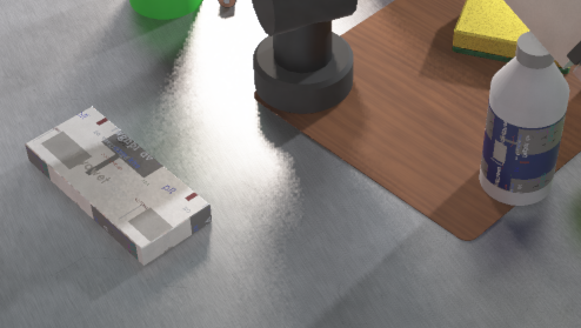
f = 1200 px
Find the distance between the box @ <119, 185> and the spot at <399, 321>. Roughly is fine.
~260 millimetres
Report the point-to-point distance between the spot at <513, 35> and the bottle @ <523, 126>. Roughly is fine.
~202 millimetres
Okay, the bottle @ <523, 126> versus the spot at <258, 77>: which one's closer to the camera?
the bottle @ <523, 126>
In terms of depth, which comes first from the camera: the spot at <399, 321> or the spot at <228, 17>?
the spot at <399, 321>
